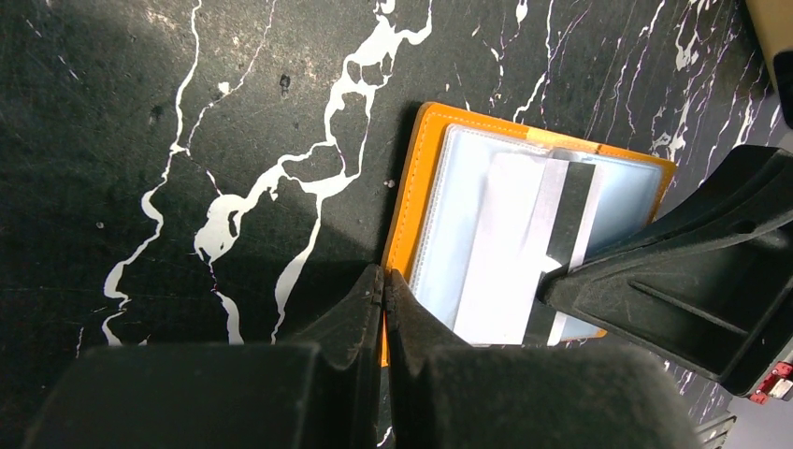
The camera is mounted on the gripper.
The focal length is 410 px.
Along the tool axis, the orange leather sits beyond the tool tip by 35 millimeters.
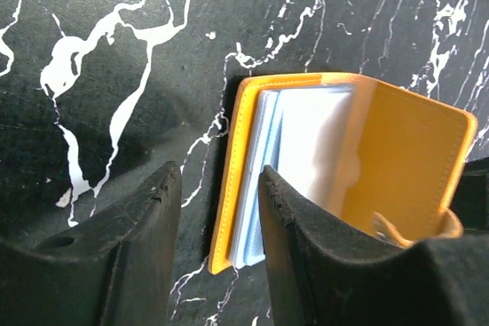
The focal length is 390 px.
Along the tool axis, the card holder at x=401, y=134 sits beyond the tool tip by 30 millimeters.
